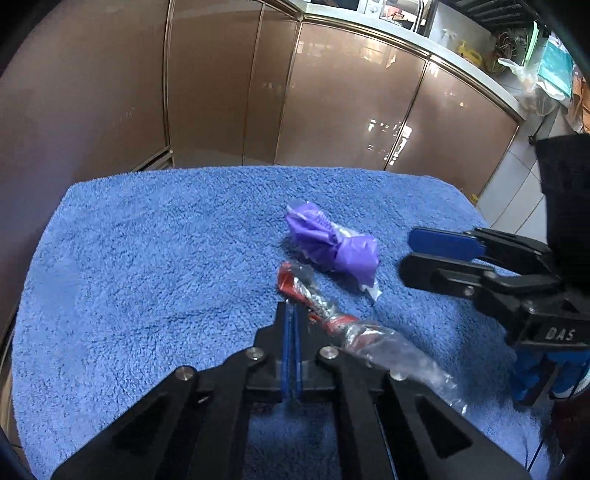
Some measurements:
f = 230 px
What's the range from the camera to the blue fleecy towel at pixel (155, 258)? It may not be in the frame, in which case answer 'missing'.
about 13.4 cm

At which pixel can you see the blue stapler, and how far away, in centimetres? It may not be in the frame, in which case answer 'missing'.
missing

Camera distance of point (418, 256)?
about 9.9 cm

